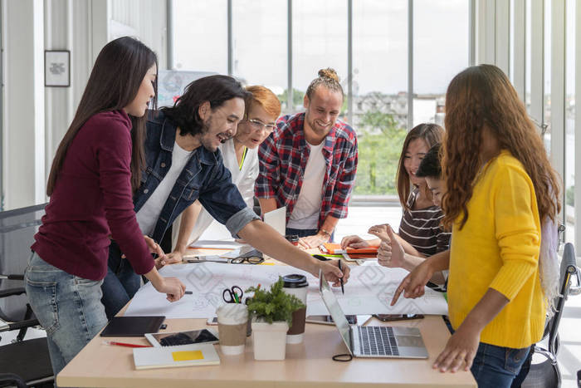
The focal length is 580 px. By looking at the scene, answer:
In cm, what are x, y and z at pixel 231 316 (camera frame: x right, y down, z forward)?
(-14, 28, 132)

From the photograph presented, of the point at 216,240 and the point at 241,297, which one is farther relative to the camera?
the point at 216,240

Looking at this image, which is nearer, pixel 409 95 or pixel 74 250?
pixel 74 250

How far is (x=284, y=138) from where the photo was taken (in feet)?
10.5

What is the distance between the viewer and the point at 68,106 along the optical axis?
643 cm

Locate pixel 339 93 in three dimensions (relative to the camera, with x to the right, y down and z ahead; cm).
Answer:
(25, -52, 299)

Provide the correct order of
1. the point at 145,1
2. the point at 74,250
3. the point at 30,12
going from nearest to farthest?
the point at 74,250 → the point at 30,12 → the point at 145,1

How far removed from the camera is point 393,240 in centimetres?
212

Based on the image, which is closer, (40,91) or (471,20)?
(40,91)

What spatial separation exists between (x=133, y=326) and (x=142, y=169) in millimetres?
676

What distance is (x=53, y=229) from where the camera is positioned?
157 cm

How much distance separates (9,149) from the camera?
221 inches

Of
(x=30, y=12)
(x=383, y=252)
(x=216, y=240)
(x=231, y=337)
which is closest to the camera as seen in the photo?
(x=231, y=337)

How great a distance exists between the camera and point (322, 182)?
127 inches

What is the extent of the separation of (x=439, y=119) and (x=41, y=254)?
264 inches

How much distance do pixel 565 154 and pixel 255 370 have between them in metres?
4.68

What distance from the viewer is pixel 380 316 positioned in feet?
5.28

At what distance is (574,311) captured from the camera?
4.12 meters

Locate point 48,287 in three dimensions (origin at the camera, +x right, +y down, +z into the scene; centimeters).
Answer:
(-65, 25, 157)

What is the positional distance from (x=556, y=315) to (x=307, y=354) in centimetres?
110

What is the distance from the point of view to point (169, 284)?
64.8 inches

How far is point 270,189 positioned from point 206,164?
3.49ft

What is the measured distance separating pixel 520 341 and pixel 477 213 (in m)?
0.33
